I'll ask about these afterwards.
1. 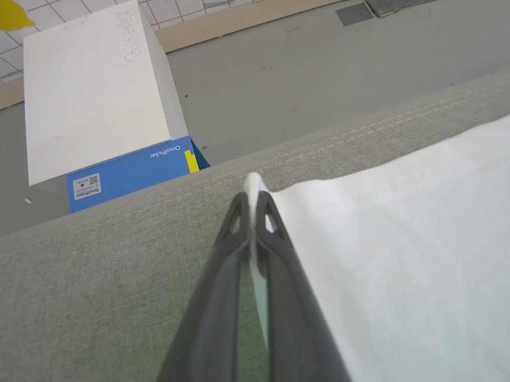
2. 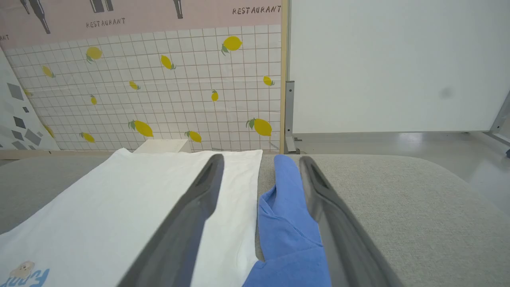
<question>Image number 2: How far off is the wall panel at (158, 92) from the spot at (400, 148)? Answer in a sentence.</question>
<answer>As the crow flies, the spot at (400, 148) to the wall panel at (158, 92) is 1295 mm.</answer>
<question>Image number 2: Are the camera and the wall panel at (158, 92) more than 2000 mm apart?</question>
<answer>no</answer>
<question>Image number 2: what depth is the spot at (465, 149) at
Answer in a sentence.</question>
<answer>Measured from the camera, the spot at (465, 149) is 1035 mm away.</answer>
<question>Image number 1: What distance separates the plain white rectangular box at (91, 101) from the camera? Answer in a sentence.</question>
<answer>The distance between the camera and the plain white rectangular box at (91, 101) comes out to 392 mm.</answer>
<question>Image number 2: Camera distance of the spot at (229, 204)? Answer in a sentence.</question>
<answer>The spot at (229, 204) has a depth from the camera of 294 mm.</answer>
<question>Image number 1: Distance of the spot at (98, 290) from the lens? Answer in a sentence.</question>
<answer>The camera is separated from the spot at (98, 290) by 124 mm.</answer>
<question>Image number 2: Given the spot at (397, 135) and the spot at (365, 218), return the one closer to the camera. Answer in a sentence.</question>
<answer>Of the spot at (397, 135) and the spot at (365, 218), nearest the camera position is the spot at (365, 218).</answer>
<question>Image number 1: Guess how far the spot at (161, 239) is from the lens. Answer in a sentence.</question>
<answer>As far as I can tell, the spot at (161, 239) is 132 mm from the camera.</answer>
